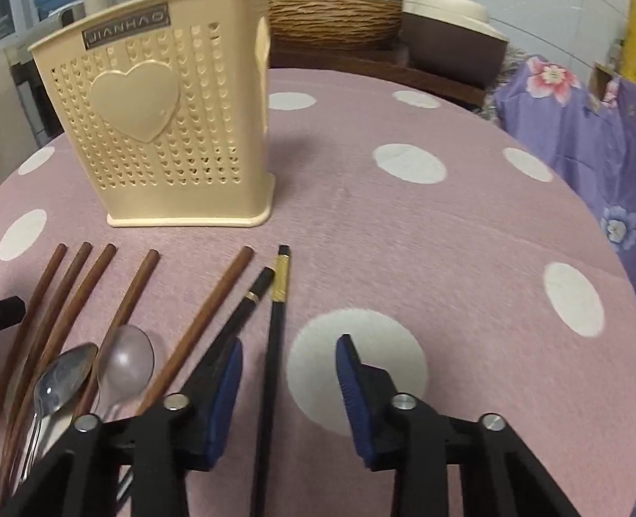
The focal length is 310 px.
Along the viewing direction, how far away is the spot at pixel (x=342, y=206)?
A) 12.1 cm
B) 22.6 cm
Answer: B
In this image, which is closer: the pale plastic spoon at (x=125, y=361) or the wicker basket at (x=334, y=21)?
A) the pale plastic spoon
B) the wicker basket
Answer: A
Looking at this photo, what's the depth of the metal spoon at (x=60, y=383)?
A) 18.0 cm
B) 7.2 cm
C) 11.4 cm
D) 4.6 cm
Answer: C
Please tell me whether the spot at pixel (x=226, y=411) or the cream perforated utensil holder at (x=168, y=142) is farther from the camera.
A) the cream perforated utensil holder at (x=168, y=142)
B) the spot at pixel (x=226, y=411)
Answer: A
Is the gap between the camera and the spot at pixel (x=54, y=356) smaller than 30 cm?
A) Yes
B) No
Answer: A
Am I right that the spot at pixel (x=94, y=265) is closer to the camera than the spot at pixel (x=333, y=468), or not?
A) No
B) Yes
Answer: A
